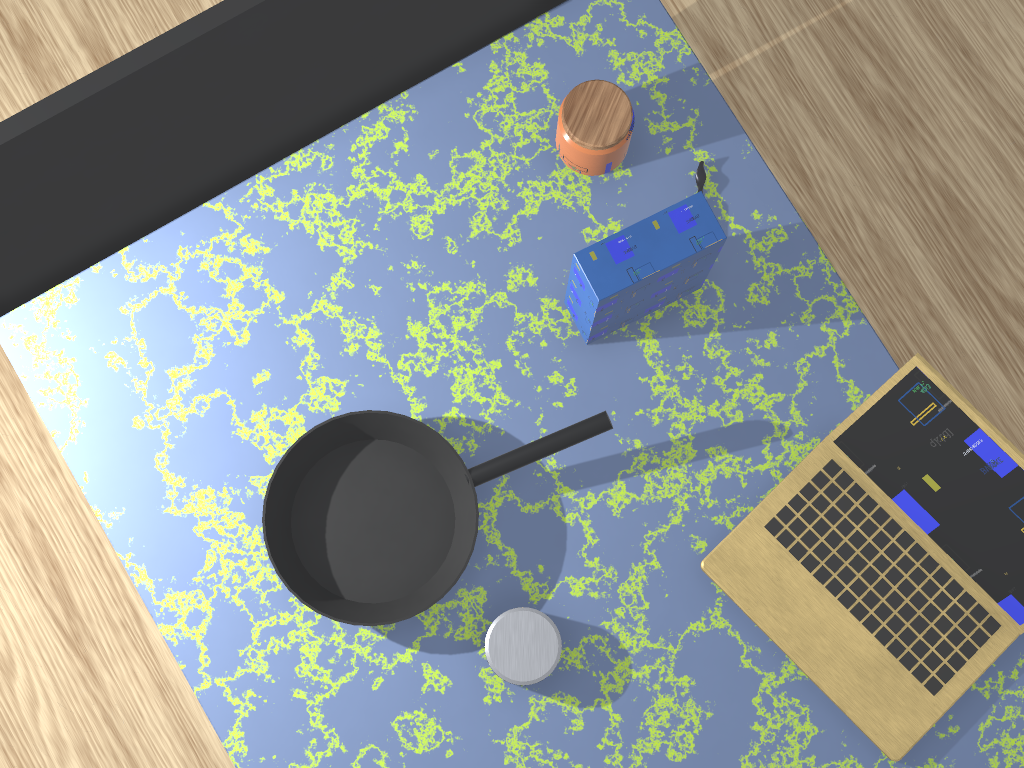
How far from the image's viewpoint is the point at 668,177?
1965mm

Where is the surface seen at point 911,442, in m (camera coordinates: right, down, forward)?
(0.436, 0.064, 1.815)

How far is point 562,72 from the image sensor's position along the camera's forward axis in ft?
6.519

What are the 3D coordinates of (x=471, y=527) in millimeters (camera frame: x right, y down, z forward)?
(-45, 159, 1849)

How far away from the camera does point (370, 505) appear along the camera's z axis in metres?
1.885

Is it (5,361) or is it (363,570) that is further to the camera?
(5,361)

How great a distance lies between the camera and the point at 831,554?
73.79 inches

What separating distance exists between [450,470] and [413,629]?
18.3 centimetres

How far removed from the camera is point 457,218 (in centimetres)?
195.2

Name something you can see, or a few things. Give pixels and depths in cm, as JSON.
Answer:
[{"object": "can", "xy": [523, 646], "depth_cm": 182.8}, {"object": "laptop", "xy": [889, 557], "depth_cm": 187.3}]

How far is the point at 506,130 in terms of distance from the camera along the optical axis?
1.973m

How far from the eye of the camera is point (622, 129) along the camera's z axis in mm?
1868

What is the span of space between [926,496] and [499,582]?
0.484 metres

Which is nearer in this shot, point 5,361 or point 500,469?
point 500,469

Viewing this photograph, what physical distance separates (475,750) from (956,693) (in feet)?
1.764

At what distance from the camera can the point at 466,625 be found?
1.866 metres

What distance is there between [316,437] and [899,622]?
68.5 centimetres
